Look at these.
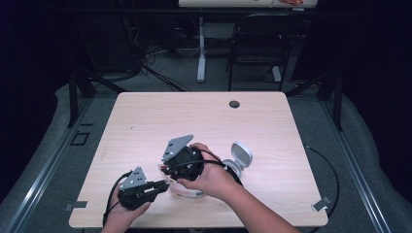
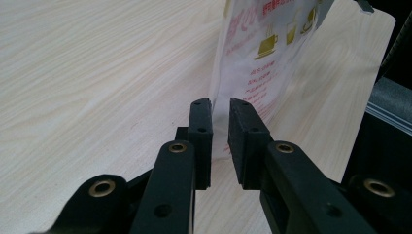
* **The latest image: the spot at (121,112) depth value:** 20.7 centimeters.
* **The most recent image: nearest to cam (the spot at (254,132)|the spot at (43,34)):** The spot at (254,132).
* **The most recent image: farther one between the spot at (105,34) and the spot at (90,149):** The spot at (105,34).
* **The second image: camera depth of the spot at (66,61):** 24.1 centimeters.
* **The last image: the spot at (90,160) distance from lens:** 17.6 centimeters.
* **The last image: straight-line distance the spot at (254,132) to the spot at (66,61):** 24.9 centimeters.
